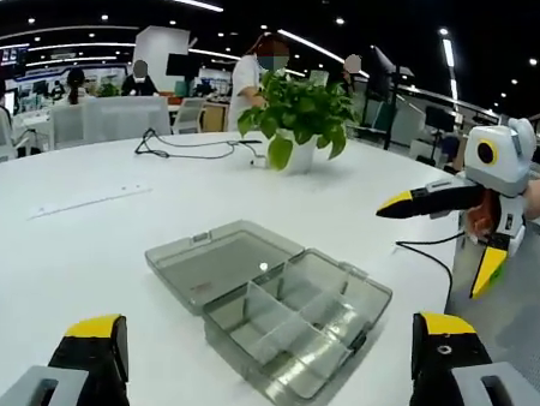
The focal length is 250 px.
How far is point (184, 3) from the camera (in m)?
3.368
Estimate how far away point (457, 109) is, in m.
4.010
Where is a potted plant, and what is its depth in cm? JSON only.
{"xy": [305, 114], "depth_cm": 65.3}
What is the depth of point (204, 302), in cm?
21.6
